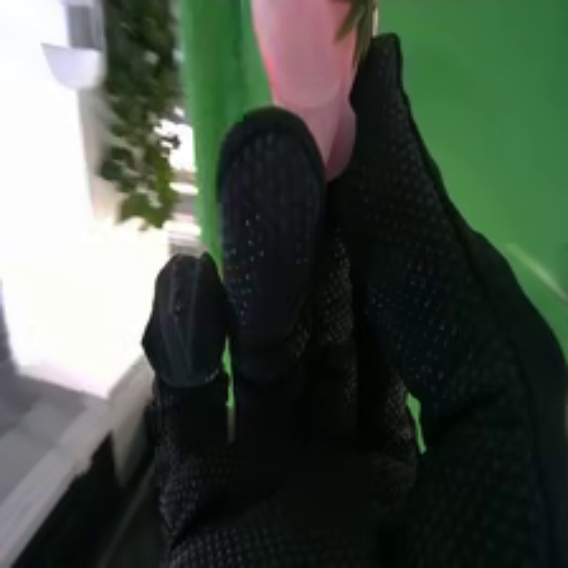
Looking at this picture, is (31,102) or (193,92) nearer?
(193,92)

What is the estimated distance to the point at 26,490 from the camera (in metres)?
2.190

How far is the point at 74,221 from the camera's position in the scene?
215.8 cm

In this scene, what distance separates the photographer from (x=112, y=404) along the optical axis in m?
2.562

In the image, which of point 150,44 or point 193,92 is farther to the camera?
point 150,44

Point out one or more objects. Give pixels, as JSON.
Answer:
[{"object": "pink bloom", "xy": [308, 69]}]

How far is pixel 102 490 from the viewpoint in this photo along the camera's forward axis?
8.310ft

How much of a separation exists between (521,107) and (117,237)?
2.636 metres

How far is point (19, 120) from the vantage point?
6.711 feet

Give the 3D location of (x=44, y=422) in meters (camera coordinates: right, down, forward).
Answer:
(-2.160, 0.705, 2.529)

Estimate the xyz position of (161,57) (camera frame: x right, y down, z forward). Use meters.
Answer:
(-0.992, -0.997, 2.245)

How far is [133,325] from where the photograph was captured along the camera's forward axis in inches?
105.02

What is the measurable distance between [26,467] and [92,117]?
1685 mm

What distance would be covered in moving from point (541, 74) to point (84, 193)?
2.605 m

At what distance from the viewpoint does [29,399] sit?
8.751ft

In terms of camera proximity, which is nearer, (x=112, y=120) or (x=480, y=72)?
(x=480, y=72)

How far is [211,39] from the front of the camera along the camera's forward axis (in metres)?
1.139

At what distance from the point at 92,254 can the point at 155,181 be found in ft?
1.941
